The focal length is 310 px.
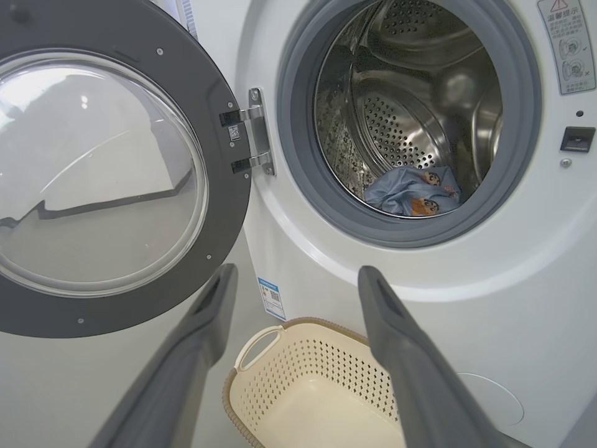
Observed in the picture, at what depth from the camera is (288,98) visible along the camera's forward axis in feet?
1.423

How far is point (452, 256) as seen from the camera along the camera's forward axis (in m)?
0.392

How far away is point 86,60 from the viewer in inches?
12.59

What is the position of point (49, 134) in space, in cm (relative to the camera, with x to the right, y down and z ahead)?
(-27.3, -9.9, 31.7)

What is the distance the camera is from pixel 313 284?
567 millimetres

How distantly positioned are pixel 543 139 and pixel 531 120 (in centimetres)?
2.1

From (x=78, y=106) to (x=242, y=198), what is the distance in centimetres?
24.7

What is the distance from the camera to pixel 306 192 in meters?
0.498

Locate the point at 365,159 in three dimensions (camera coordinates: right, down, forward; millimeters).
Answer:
(160, -153, 732)

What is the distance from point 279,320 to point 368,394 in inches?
11.01

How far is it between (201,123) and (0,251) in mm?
281

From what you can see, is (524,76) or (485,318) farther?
(485,318)

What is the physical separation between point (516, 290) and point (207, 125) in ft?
1.425

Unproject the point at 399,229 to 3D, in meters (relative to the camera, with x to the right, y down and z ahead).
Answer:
(0.142, 0.008, 0.434)

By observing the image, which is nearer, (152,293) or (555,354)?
(555,354)

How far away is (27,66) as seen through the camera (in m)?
0.293

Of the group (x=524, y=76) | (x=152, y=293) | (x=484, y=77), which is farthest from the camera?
(x=484, y=77)

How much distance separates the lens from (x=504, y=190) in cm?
31.8

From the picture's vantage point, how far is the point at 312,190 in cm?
49.1

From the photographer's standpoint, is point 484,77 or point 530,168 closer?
point 530,168

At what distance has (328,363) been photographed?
0.567 m

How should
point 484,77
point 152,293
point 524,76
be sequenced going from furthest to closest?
point 484,77
point 152,293
point 524,76

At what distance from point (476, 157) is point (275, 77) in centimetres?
45.5
